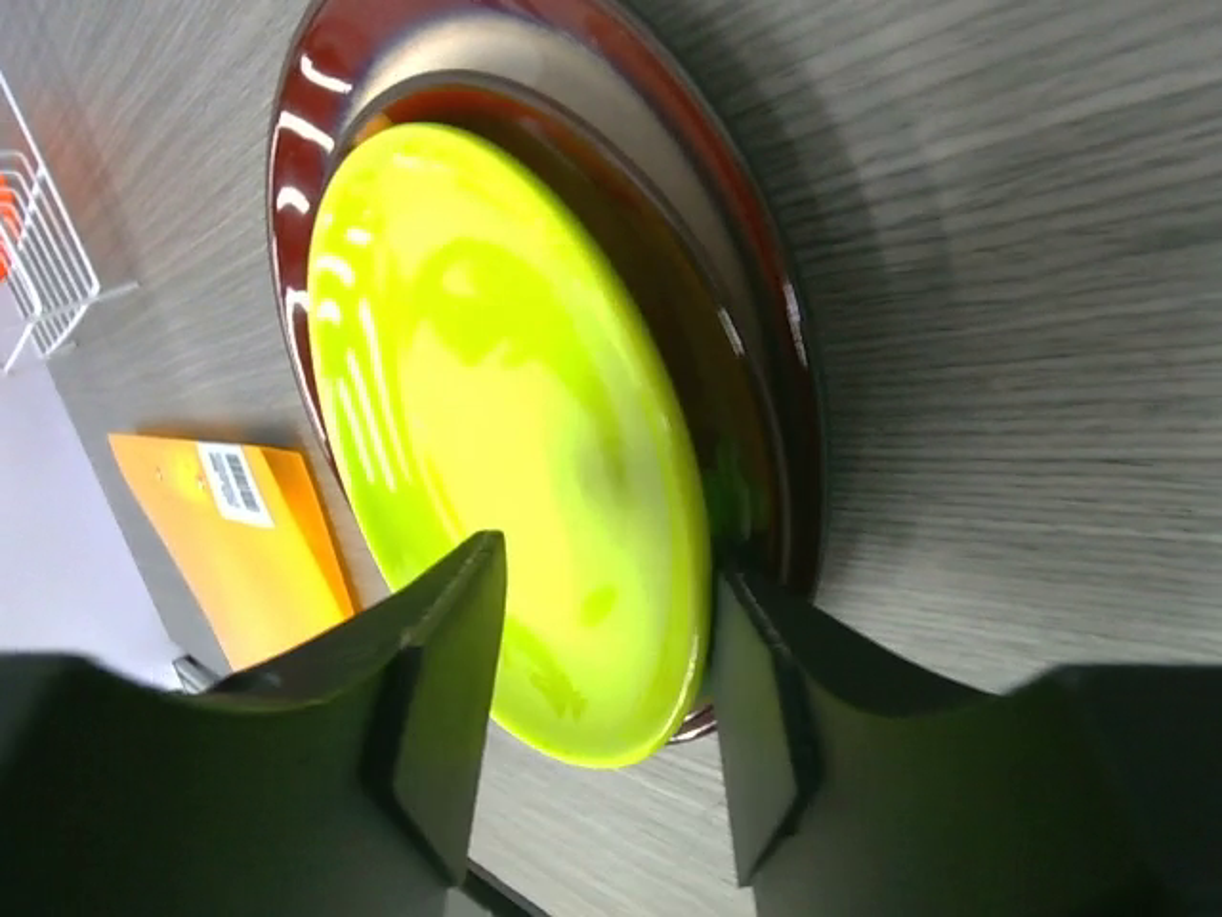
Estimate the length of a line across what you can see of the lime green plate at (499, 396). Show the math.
Actual span ≈ 14.1 cm
Edges: (392, 128), (630, 763)
Apparent span = √((630 − 392)² + (763 − 128)²) = 678 px
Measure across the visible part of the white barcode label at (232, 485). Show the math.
Actual span ≈ 4.3 cm
Edges: (215, 444), (248, 524)
Apparent span = √((248 − 215)² + (524 − 444)²) = 87 px
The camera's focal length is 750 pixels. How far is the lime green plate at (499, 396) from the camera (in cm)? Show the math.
Distance from the camera = focal length × actual span / apparent span = 750 × 14.1 / 678 = 15.6 cm
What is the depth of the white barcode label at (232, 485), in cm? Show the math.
Distance from the camera = focal length × actual span / apparent span = 750 × 4.3 / 87 = 37.1 cm
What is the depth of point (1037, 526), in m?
0.128
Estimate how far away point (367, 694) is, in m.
0.069
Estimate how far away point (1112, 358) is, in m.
0.111
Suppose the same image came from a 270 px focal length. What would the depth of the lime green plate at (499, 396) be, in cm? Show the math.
Distance from the camera = focal length × actual span / apparent span = 270 × 14.1 / 678 = 5.6 cm
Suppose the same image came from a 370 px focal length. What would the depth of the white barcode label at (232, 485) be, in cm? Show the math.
Distance from the camera = focal length × actual span / apparent span = 370 × 4.3 / 87 = 18.3 cm
